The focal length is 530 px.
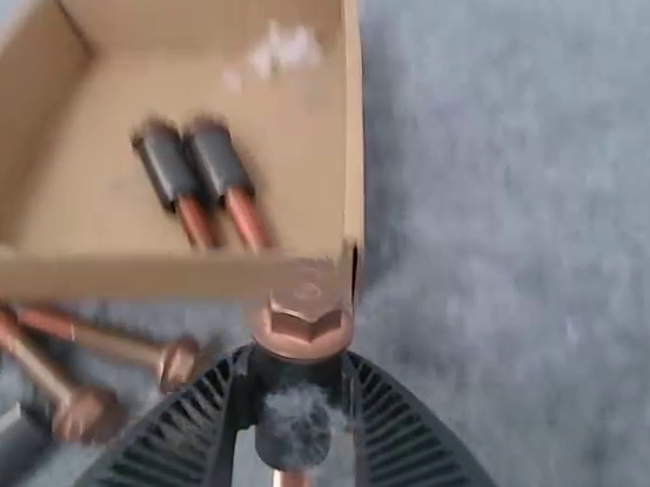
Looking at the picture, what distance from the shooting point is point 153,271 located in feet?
0.542

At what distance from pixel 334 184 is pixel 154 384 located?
101 millimetres

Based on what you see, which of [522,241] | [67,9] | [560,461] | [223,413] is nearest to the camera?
[223,413]

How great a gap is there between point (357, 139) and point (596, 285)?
9.9 centimetres

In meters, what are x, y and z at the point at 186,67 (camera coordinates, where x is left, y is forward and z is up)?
(0.068, 0.262, 0.086)

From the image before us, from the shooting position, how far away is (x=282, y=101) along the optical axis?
244mm

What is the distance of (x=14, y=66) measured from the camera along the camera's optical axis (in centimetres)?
22.1

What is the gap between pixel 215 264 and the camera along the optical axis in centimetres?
16.0

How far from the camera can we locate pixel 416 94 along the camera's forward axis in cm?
25.1

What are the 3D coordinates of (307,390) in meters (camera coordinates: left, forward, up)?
(0.004, 0.109, -0.030)

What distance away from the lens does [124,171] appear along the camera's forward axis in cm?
23.1

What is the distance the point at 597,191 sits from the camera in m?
0.210

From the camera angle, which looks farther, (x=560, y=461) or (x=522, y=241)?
(x=522, y=241)

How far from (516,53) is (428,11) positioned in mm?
56

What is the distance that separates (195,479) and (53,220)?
6.84 inches

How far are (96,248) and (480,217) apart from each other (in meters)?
0.152

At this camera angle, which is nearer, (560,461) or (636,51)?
(560,461)

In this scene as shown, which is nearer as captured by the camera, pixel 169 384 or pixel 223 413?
pixel 223 413

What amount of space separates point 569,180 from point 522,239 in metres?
0.038

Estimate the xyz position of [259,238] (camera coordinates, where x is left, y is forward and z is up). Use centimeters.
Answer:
(2.4, 19.2, 0.2)

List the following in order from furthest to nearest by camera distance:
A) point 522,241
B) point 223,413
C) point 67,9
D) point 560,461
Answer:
point 67,9, point 522,241, point 560,461, point 223,413

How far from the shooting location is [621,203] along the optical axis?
0.206 metres

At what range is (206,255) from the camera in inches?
6.19
